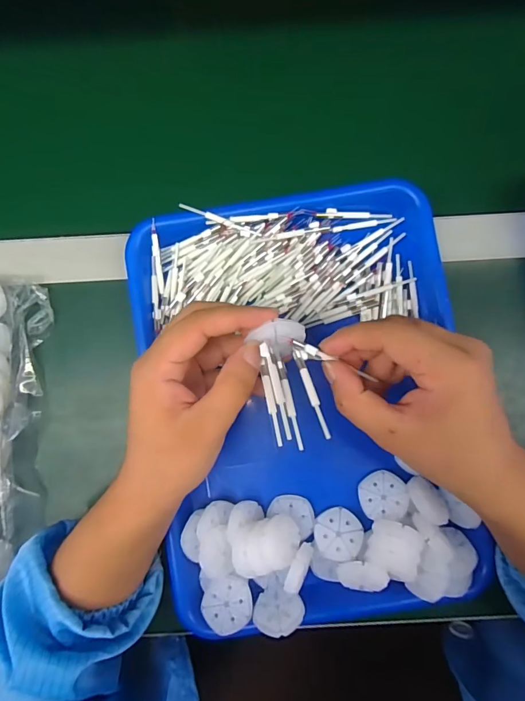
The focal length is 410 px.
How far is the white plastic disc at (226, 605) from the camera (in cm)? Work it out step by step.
Endpoints: (226, 576), (226, 636)
Real size ~ 4.6 cm
Size in pixels = 636 - 576 = 60 px
Depth = focal length * real size / size in pixels = 410 * 4.6 / 60 = 31.4 cm
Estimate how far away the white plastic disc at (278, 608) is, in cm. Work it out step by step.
Endpoints: (278, 572), (278, 638)
Real size ~ 5.0 cm
Size in pixels = 638 - 572 = 66 px
Depth = focal length * real size / size in pixels = 410 * 5.0 / 66 = 31.1 cm
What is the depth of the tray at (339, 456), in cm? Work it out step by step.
Endpoints: (275, 198), (339, 622)
Real size ~ 34.4 cm
Size in pixels = sqrt((339 - 275)**2 + (622 - 198)**2) = 429 px
Depth = focal length * real size / size in pixels = 410 * 34.4 / 429 = 32.9 cm
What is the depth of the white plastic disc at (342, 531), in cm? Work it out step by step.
Endpoints: (339, 506), (339, 562)
Real size ~ 4.4 cm
Size in pixels = 562 - 506 = 56 px
Depth = focal length * real size / size in pixels = 410 * 4.4 / 56 = 32.2 cm
